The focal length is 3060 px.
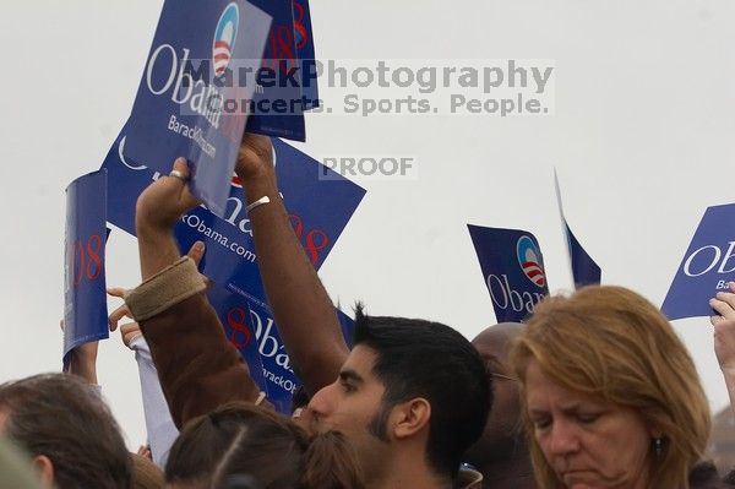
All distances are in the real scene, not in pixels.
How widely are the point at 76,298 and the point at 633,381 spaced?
6.02 m

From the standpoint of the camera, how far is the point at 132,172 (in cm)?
1517

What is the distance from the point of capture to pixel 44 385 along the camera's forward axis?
24.8 ft

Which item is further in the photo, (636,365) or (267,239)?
(267,239)

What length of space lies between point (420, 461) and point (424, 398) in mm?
236

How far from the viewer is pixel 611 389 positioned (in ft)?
24.2

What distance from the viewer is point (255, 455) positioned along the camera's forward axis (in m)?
8.04

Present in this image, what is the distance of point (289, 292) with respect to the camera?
10102 millimetres

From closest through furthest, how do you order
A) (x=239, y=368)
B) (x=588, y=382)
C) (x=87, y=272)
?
(x=588, y=382), (x=239, y=368), (x=87, y=272)

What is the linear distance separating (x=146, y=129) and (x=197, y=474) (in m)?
3.60

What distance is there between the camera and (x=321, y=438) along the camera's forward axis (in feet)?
26.9

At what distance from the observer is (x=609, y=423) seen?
7434 millimetres

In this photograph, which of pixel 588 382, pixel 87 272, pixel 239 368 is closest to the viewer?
pixel 588 382

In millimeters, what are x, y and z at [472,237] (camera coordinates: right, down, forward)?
(471, -33, 13766)

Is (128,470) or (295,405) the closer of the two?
(128,470)

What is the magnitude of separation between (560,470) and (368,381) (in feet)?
5.87

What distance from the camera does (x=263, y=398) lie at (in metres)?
10.3

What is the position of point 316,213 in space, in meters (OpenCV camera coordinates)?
(-0.25, -0.15, 14.95)

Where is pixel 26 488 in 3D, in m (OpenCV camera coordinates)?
(-0.39, 0.28, 3.52)

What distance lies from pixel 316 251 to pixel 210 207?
4838 mm

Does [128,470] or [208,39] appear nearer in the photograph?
[128,470]

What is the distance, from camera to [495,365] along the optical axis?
33.6 feet

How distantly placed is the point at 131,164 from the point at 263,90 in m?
4.48
